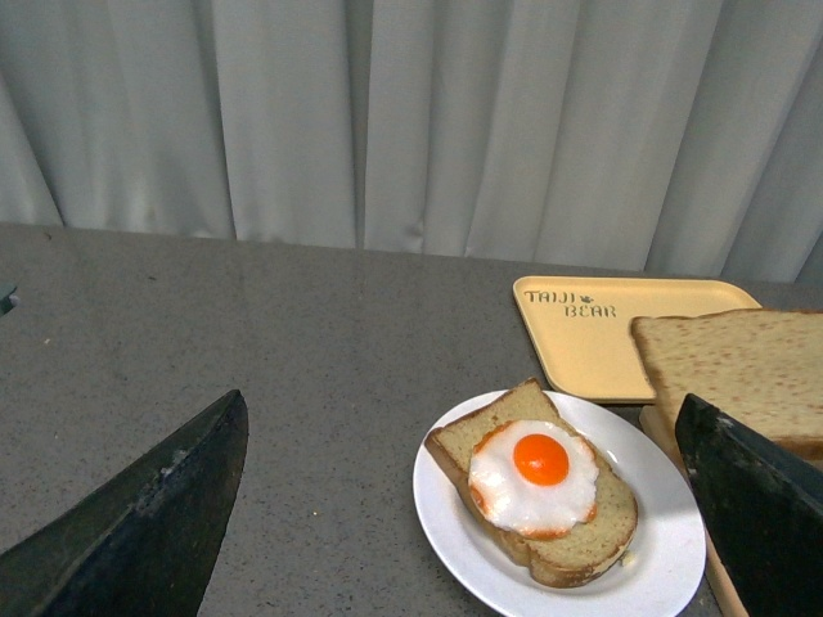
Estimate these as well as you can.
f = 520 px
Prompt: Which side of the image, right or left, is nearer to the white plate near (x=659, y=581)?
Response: right

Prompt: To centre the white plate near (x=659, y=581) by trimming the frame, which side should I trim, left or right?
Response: left

